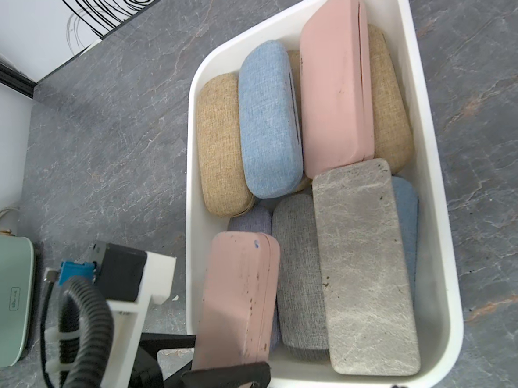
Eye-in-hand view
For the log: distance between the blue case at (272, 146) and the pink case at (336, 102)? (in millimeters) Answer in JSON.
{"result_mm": 70}
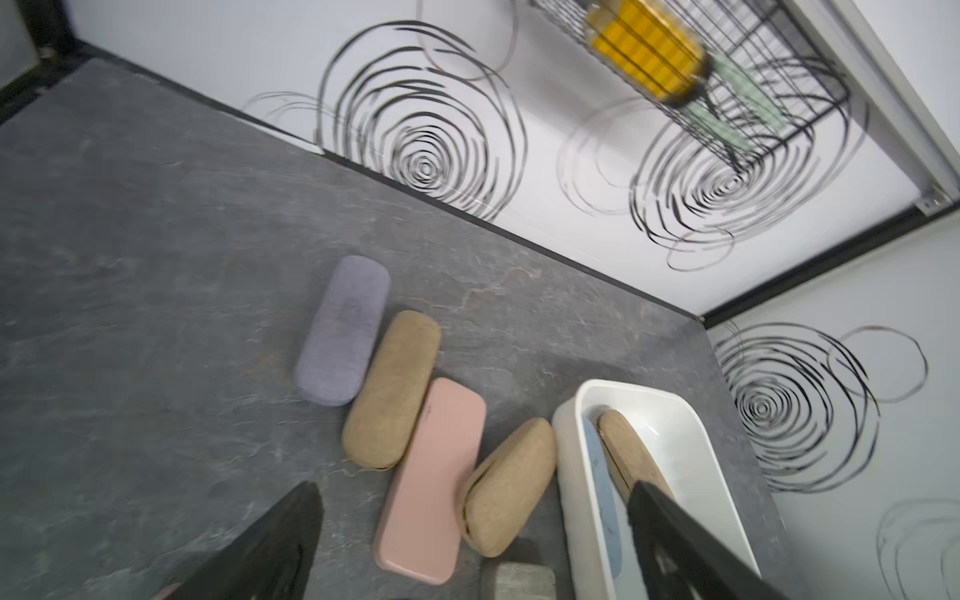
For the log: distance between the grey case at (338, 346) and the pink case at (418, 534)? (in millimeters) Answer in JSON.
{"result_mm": 168}
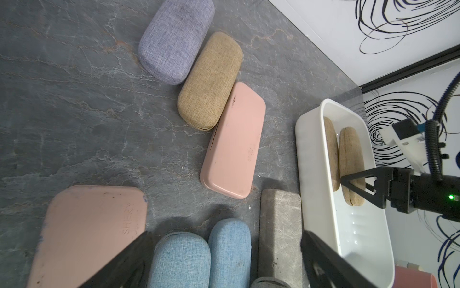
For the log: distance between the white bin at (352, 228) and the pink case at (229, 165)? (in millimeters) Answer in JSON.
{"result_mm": 415}
